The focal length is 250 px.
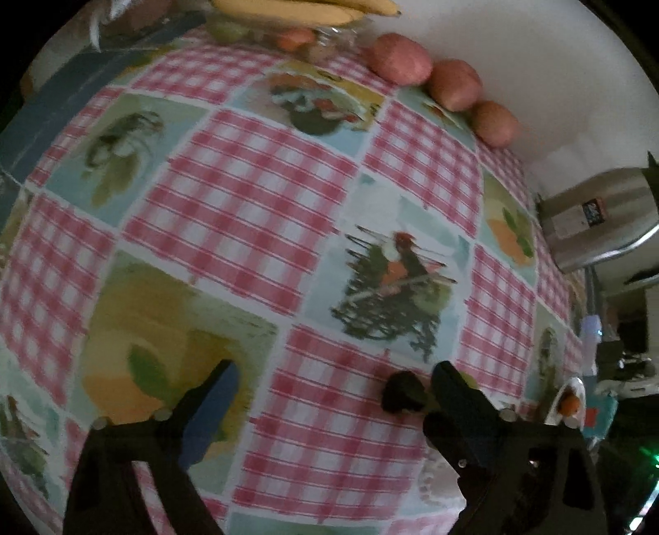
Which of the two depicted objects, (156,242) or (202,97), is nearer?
(156,242)

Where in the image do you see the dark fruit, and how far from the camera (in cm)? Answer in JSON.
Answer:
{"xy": [401, 390], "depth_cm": 13.3}

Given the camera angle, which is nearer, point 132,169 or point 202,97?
point 132,169

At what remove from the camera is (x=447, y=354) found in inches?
6.80

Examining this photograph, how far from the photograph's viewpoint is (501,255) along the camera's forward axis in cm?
21.7

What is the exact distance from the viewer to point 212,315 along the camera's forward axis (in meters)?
0.127

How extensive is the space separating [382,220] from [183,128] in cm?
16.9

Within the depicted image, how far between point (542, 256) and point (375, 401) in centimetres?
30.3

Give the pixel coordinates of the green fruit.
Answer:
(468, 378)

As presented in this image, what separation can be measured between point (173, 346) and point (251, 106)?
18.4 centimetres

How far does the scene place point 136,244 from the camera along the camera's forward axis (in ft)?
0.382

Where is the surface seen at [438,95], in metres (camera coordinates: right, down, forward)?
(0.135, -0.252, 0.235)

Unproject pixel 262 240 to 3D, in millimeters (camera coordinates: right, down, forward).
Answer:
(-42, -29, 144)

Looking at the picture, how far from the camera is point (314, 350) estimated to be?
5.62 inches

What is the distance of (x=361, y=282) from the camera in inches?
6.30

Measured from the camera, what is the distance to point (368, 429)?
14.3 centimetres

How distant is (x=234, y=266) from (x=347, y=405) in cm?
10.6

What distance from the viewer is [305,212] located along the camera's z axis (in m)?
0.156

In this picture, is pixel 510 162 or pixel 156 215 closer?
pixel 156 215
